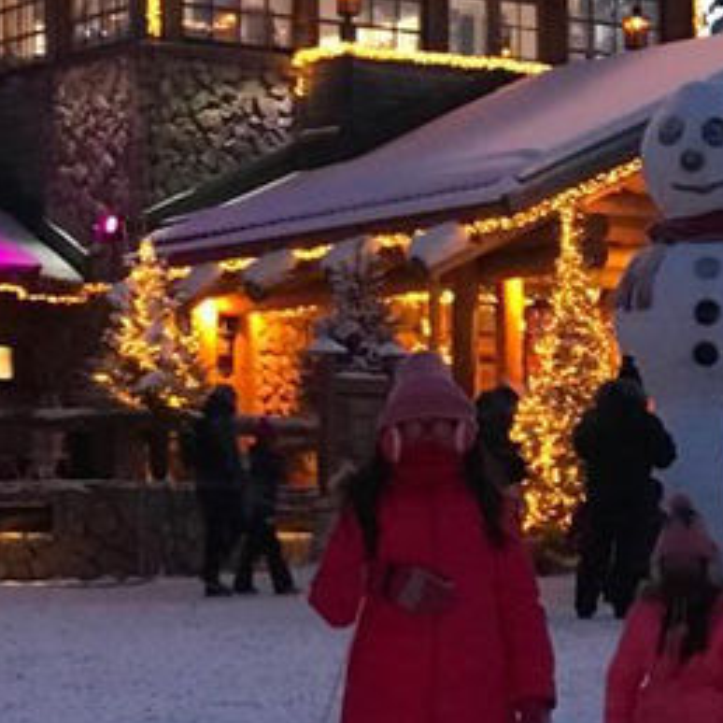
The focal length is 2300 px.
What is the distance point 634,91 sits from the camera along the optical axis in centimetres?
1935

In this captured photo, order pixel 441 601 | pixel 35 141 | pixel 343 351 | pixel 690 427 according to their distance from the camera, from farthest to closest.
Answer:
1. pixel 35 141
2. pixel 343 351
3. pixel 690 427
4. pixel 441 601

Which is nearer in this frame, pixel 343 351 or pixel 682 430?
pixel 682 430

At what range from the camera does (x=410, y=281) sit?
65.9 feet

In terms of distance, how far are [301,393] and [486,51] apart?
4413 millimetres

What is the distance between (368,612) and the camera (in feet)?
16.3

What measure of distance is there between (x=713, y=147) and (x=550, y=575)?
4.46 m

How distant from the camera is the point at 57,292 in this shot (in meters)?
24.1

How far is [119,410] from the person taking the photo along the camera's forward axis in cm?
2183

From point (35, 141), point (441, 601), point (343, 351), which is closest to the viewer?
point (441, 601)

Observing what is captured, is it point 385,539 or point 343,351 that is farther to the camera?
point 343,351

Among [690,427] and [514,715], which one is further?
[690,427]

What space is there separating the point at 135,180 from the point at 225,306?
72.0 inches

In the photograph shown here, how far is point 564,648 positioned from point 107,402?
10.8m

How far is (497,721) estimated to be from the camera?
4.88 m

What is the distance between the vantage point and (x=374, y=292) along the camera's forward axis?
21.1 meters

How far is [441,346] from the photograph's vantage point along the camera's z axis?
62.0 ft

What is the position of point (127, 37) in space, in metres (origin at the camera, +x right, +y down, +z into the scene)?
(-2.31, -3.19, 23.41)

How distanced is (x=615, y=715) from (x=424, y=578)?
2.53 metres

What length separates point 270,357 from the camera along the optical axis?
23.6 meters

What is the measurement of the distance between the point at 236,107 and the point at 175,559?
5599 millimetres

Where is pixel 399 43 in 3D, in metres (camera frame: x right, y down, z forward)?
(0.40, -3.30, 24.45)

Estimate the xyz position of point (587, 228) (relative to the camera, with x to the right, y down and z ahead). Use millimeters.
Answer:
(1784, -1048, 18316)
